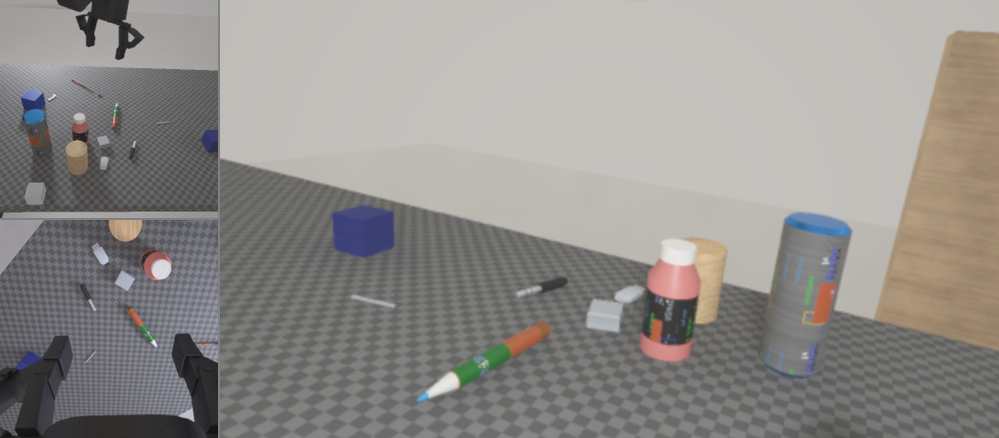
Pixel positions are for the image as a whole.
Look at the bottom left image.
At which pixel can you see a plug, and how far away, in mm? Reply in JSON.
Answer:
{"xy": [100, 254], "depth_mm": 363}

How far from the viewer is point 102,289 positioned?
405 millimetres

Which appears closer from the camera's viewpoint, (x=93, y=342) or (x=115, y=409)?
(x=93, y=342)

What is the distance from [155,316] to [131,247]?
16.5 centimetres

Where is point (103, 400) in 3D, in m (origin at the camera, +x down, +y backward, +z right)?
(0.227, -0.572, -0.017)

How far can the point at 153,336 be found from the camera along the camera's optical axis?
1.496 ft

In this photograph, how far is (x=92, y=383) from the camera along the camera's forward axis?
0.538 metres

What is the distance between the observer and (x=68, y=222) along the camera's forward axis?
34.7 cm

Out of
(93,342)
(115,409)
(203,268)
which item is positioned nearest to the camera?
(203,268)

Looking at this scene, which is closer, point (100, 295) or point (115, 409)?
point (100, 295)

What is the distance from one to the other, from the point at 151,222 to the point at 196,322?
0.820 feet

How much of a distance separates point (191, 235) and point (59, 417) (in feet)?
2.098

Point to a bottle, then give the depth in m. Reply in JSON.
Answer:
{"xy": [156, 264], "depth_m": 0.282}

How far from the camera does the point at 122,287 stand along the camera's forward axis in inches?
15.09

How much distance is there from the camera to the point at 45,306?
43.0 centimetres

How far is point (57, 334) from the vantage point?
464 millimetres

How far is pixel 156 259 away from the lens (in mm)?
293

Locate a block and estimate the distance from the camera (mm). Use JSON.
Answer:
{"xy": [124, 280], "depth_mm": 376}

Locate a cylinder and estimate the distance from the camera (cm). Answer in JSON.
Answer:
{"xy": [125, 229], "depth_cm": 28.2}

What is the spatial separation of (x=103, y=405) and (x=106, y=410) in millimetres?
25

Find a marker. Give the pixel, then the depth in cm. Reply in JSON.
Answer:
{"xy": [141, 325], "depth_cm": 42.6}

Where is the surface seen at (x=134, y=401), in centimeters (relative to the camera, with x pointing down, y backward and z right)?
(23.2, -57.0, 8.0)
